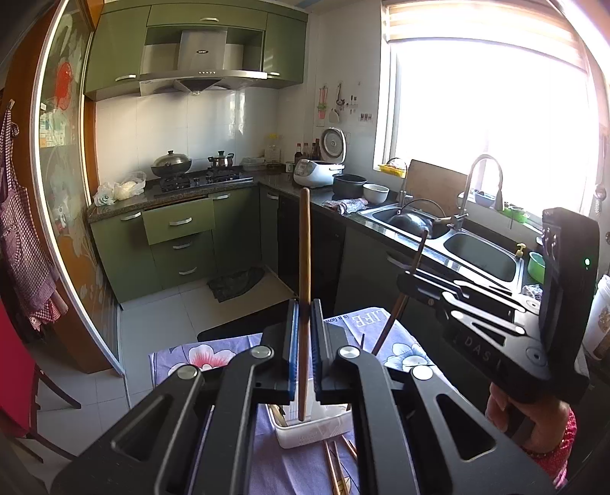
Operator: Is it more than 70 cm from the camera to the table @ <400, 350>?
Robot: No.
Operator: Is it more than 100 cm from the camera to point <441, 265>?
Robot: No.
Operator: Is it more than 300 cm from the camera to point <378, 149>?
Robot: No.
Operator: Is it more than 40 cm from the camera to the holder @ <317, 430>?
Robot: No.
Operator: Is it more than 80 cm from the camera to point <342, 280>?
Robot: Yes.
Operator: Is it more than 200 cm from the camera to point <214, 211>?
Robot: No.
